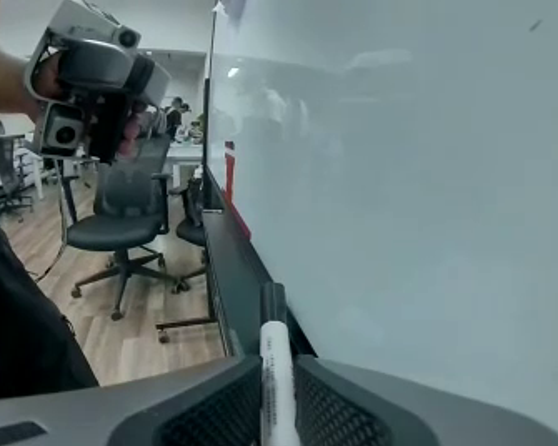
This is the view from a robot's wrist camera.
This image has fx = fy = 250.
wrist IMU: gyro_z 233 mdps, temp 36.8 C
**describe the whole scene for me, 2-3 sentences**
The view looks along a large whiteboard on the right, with a black-capped white marker held in the gripper at the bottom. On the left, someone's hand holds a grey and white device with a camera on it. Behind it are black office chairs on a wood-look floor, with desks and people further back.

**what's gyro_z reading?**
233 mdps

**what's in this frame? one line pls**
A gripper holds a marker beside a large whiteboard in an office, with another handheld device and some chairs on the left.

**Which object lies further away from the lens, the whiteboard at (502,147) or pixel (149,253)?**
pixel (149,253)

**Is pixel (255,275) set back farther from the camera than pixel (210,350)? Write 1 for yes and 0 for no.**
0

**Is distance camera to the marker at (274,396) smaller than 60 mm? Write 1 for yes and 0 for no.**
0

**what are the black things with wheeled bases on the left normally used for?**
They're office chairs, used for sitting at a desk.

